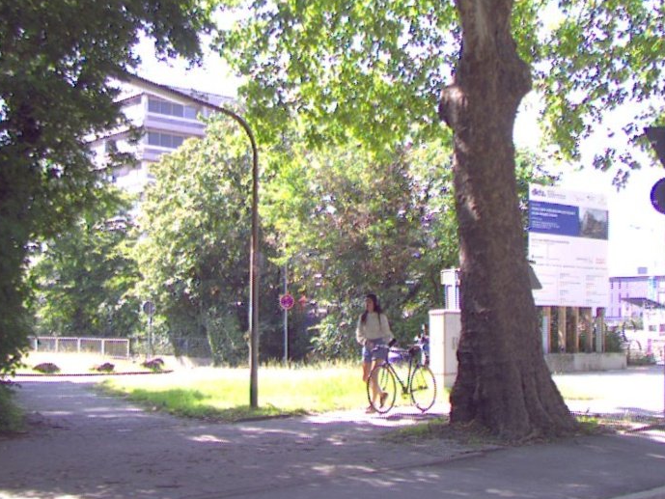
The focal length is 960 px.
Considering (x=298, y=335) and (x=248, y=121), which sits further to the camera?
(x=298, y=335)

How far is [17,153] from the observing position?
10187 mm

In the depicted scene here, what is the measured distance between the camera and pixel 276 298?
43.4 m

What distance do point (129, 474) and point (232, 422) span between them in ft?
12.9

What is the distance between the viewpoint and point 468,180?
12289 millimetres

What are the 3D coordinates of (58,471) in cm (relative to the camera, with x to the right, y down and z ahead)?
(-245, 191, 826)

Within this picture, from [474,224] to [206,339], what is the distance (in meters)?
34.5

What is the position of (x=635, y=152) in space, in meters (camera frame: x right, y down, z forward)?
(5.99, -1.84, 20.24)

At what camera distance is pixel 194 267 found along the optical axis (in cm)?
4786

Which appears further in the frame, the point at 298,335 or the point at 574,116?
the point at 298,335

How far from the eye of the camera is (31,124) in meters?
11.6

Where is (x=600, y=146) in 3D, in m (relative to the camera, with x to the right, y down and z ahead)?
(5.29, -1.96, 20.10)

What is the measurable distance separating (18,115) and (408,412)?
6355mm

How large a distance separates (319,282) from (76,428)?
2788 cm

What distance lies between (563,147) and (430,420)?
30.7ft

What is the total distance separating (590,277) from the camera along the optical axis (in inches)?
1485

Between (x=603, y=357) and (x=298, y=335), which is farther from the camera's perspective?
(x=298, y=335)

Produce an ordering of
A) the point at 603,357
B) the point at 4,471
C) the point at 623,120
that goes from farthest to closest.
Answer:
the point at 603,357, the point at 623,120, the point at 4,471

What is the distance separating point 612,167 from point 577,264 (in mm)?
17050

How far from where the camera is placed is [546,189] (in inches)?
1425

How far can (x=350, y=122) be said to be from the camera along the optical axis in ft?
60.3

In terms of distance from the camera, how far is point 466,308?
1231cm

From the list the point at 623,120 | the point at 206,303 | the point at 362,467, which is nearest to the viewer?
the point at 362,467
